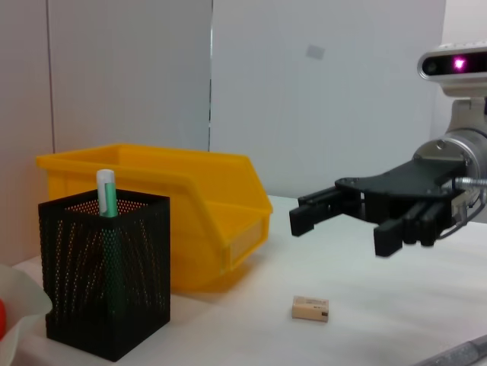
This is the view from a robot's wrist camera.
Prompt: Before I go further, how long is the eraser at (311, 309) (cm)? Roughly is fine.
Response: Around 3 centimeters.

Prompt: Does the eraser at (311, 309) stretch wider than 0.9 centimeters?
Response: Yes.

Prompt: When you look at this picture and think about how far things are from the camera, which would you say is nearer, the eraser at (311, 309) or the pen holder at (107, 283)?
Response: The pen holder.

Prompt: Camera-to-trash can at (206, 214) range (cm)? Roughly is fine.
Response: Around 42 centimeters.

